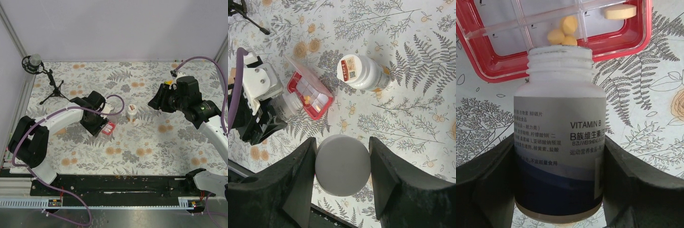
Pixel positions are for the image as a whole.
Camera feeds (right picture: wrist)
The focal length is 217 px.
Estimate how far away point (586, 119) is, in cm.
10.0
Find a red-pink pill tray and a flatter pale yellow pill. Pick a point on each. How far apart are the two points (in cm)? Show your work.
Red-pink pill tray: at (620, 46), depth ≈ 13.8 cm
Flatter pale yellow pill: at (619, 11), depth ≈ 12.5 cm
Gap across the image ≈ 1.7 cm
Depth gap = 13.8 - 12.5 = 1.3 cm
Straight-line distance = √(gap across the image² + depth gap²) = √(1.7² + 1.3²) = 2.1 cm
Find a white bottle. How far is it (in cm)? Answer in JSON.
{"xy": [559, 102], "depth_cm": 9.6}
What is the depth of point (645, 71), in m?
0.16
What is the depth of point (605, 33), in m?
0.14
